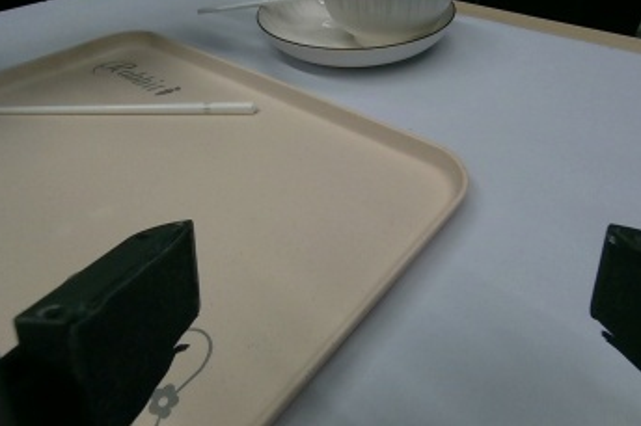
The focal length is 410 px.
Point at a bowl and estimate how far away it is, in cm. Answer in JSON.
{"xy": [384, 10], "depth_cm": 31.1}
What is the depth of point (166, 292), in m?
0.08
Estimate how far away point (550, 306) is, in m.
0.18
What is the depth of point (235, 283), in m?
0.19
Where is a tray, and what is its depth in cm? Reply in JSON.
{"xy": [317, 194], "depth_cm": 23.2}
